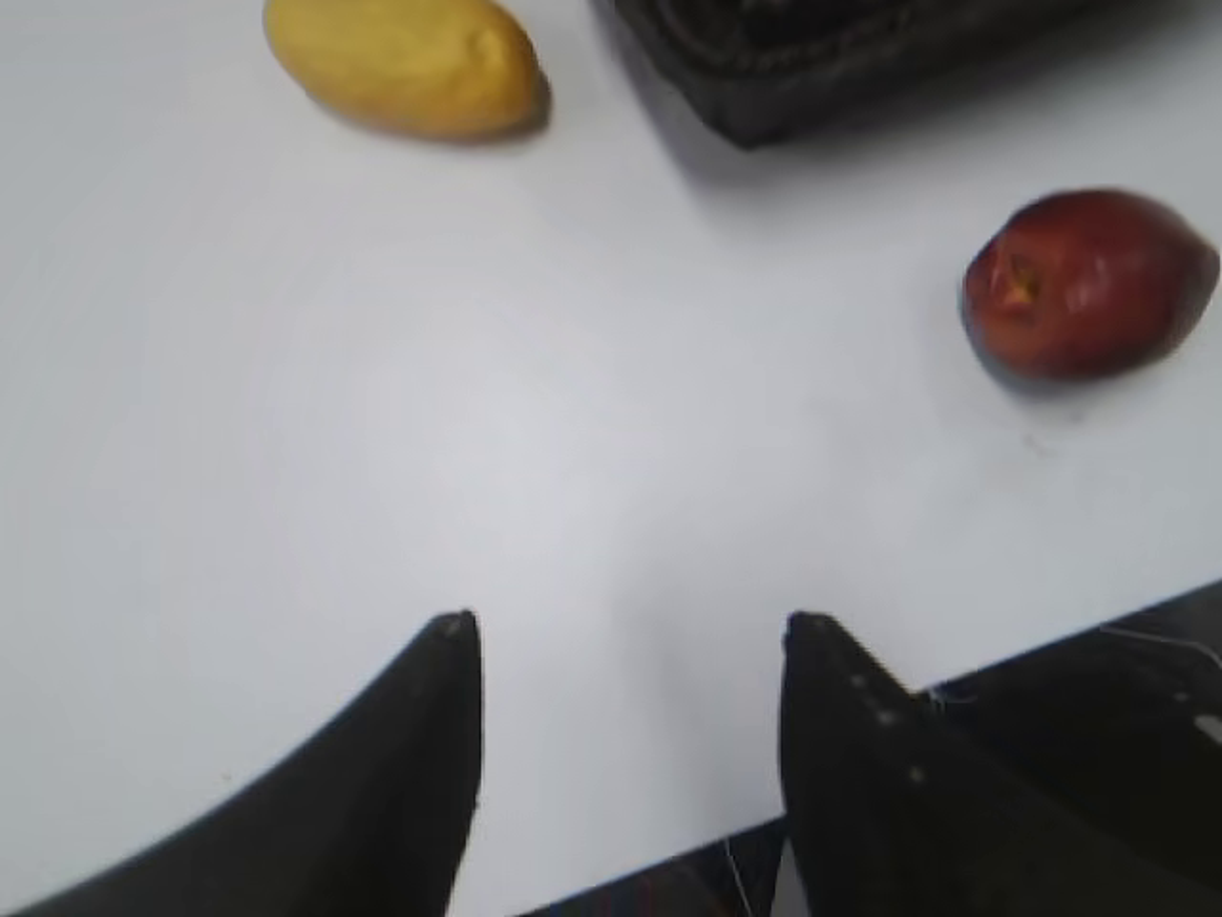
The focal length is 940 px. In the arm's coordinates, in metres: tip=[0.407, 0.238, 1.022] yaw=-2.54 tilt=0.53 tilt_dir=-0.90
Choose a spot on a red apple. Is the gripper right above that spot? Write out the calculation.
Red apple: at (1087, 281)
Where the gripper would land: (642, 607)
Gap right in the picture ≈ 0.157 m
Gap up in the picture ≈ 0.118 m
Picture right, in the arm's axes = (cos(yaw), sin(yaw)) = (cos(-2.54), sin(-2.54)) = (-0.824, -0.566)
Picture up, in the arm's axes = (-sin(yaw), cos(yaw)) = (0.566, -0.824)
Move = gap right * picture right + gap up * picture up = 0.157 * (-0.824, -0.566) + 0.118 * (0.566, -0.824) = (-0.063, -0.186) m
Goal = tip + move = (0.407, 0.238) + (-0.063, -0.186) = (0.344, 0.052) m
Distance to move = sqrt((-0.063)^2 + (-0.186)^2) = 0.196 m
Lined up (within 0.02 m)? 0.196 >= 0.02, so no
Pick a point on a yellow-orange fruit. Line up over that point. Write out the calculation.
Yellow-orange fruit: at (405, 63)
Where the gripper would land: (642, 607)
Gap right in the picture ≈ -0.098 m
Gap up in the picture ≈ 0.219 m
Picture right, in the arm's axes = (cos(yaw), sin(yaw)) = (cos(-2.54), sin(-2.54)) = (-0.824, -0.566)
Picture up, in the arm's axes = (-sin(yaw), cos(yaw)) = (0.566, -0.824)
Move = gap right * picture right + gap up * picture up = -0.098 * (-0.824, -0.566) + 0.219 * (0.566, -0.824) = (0.205, -0.125) m
Goal = tip + move = (0.407, 0.238) + (0.205, -0.125) = (0.612, 0.113) m
Distance to move = sqrt(0.205^2 + (-0.125)^2) = 0.240 m
Lined up before the move (within 0.02 m)? 0.240 >= 0.02, so no
